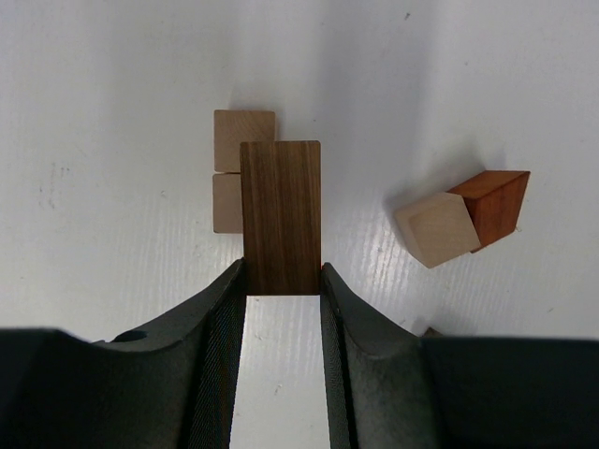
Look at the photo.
<question>If the tan cube at (227,220) is towed to the left on screen, is it being pulled toward the light tan block at (435,224)?</question>
<answer>no</answer>
<question>In the camera view, does sliding the tan cube at (227,220) away from the light tan block at (435,224) mean moving it left or right?</question>
<answer>left</answer>
